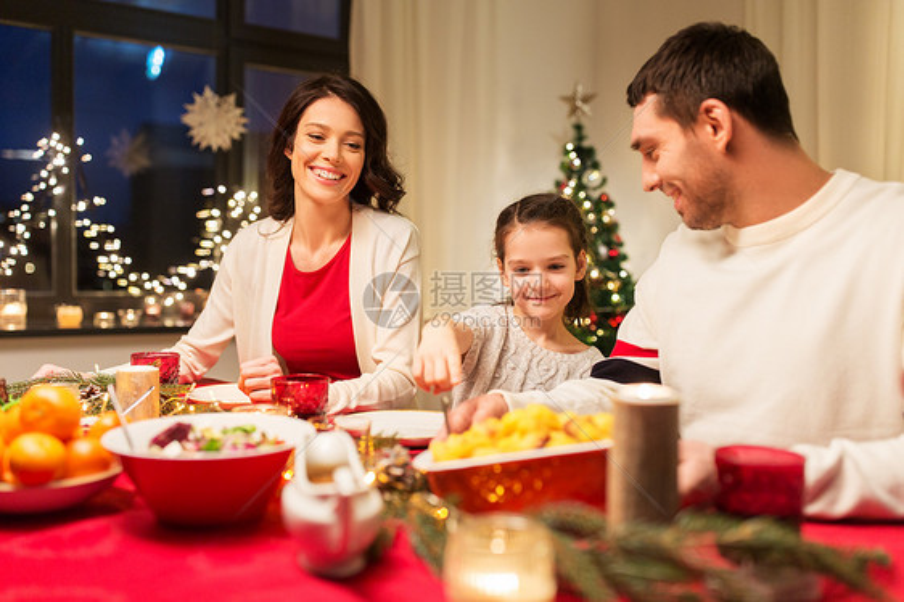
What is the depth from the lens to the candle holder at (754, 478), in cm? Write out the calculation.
Edge pixels: (718, 481), (804, 481)
True size across the view ≈ 8.3 cm
Size in the image = 804 - 718 = 86 px
Focal length ≈ 740 px
Depth = focal length * true size / size in the image = 740 * 8.3 / 86 = 71.4 cm
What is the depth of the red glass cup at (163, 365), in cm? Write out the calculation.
Edge pixels: (130, 364), (179, 364)
True size across the view ≈ 10.2 cm
Size in the image = 179 - 130 = 49 px
Depth = focal length * true size / size in the image = 740 * 10.2 / 49 = 154.0 cm
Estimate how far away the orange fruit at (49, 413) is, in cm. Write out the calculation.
Edge pixels: (18, 413), (81, 413)
True size across the view ≈ 7.3 cm
Size in the image = 81 - 18 = 63 px
Depth = focal length * true size / size in the image = 740 * 7.3 / 63 = 85.7 cm
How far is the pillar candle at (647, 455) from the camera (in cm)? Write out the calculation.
Edge pixels: (642, 383), (642, 523)
True size across the view ≈ 12.6 cm
Size in the image = 523 - 383 = 140 px
Depth = focal length * true size / size in the image = 740 * 12.6 / 140 = 66.6 cm
